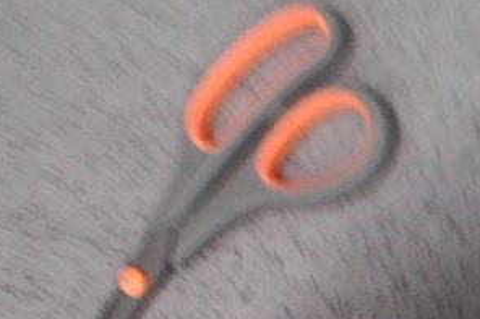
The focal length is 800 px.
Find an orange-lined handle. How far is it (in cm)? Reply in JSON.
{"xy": [292, 20], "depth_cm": 27.8}
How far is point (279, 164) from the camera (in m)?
0.279
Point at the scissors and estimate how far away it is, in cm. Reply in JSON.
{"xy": [232, 174], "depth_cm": 28.9}
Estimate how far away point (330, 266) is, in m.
0.263
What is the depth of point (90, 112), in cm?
33.1
